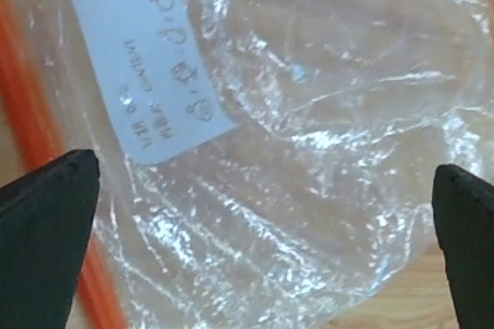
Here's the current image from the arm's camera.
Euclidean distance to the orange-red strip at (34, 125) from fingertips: 4.6 inches
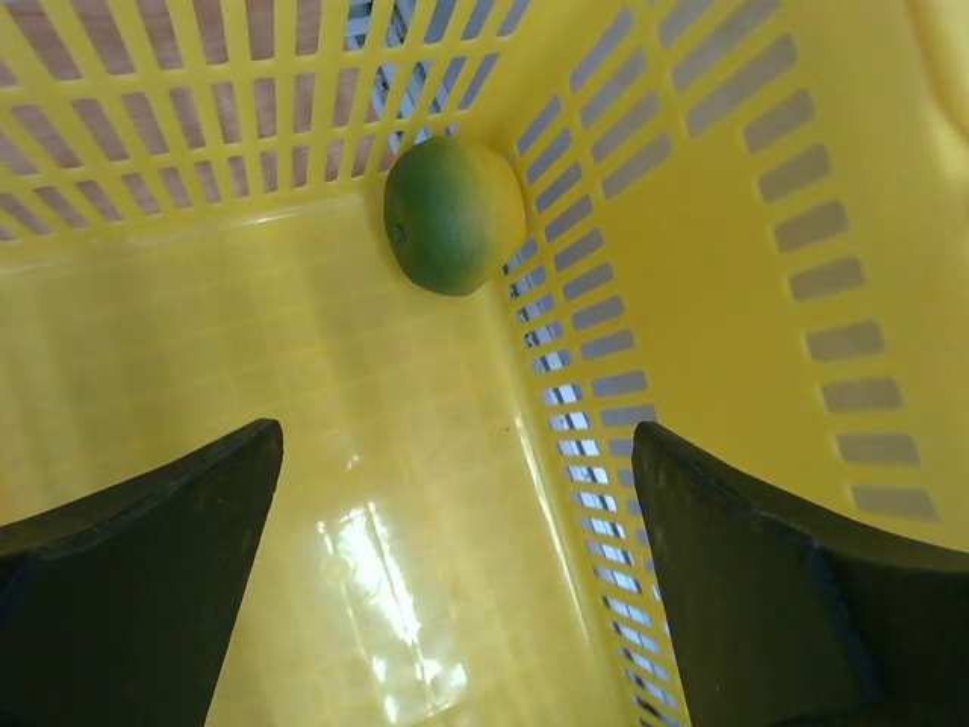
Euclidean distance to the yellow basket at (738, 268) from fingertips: 4.3 inches
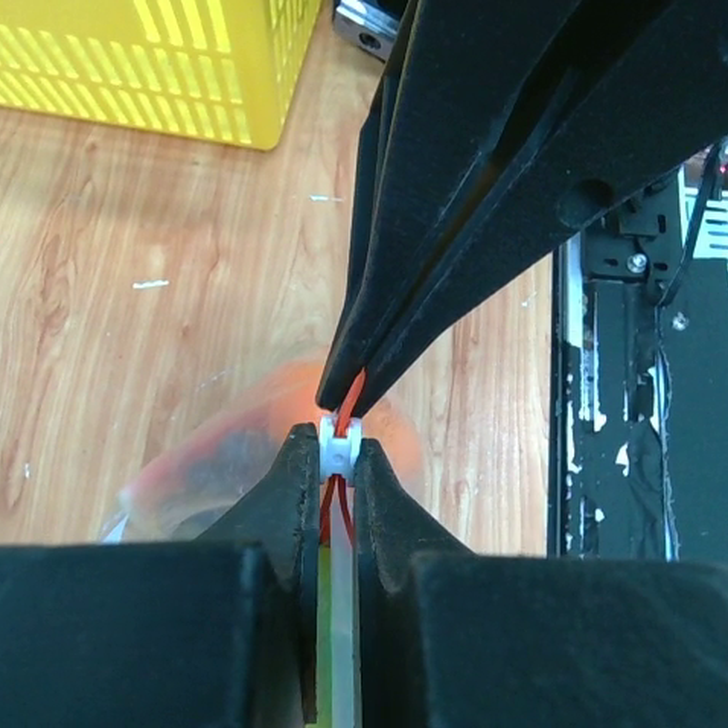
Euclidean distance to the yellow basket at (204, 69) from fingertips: 12.4 inches
